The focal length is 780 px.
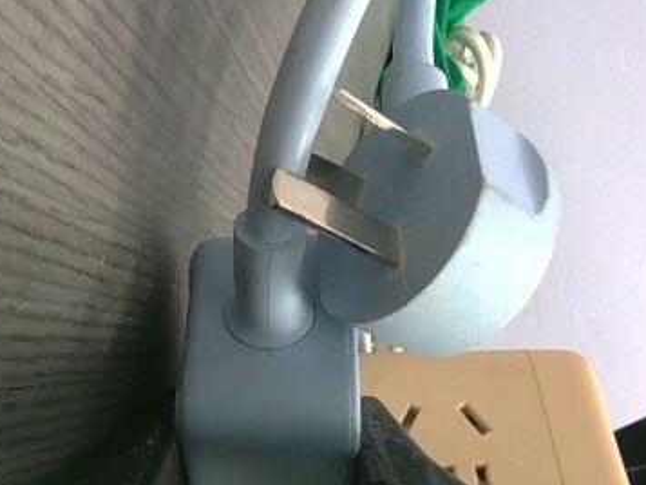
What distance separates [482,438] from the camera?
0.520 feet

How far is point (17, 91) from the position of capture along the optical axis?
76 mm

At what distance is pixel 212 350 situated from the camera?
0.115 m

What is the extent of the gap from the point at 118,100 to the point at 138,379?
0.053m

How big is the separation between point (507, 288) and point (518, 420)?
2.41 inches

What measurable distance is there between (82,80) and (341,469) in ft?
0.213

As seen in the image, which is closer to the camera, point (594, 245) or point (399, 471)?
point (399, 471)

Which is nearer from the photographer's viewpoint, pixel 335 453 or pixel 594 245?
pixel 335 453

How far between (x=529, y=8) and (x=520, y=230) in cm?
70.5

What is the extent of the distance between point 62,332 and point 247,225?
1.14 inches

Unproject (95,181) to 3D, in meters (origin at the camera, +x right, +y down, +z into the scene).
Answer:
(-0.029, -0.008, 0.098)

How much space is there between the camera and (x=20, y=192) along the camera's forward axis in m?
0.080

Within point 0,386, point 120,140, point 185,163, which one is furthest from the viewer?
point 185,163

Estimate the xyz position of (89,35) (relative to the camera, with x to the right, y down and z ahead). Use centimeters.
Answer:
(-2.6, -2.3, 8.9)

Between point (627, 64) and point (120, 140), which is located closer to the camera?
point (120, 140)

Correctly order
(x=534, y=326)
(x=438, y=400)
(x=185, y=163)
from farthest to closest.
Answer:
(x=534, y=326)
(x=438, y=400)
(x=185, y=163)

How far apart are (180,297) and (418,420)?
55mm

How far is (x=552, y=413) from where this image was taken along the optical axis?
0.165m

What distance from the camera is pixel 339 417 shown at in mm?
111

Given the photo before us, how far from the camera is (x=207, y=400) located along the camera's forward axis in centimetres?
11.0

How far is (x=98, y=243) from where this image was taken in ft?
0.337

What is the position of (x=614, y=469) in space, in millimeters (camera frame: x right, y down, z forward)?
(59, 46, 158)

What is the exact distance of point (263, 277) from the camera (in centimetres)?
11.0
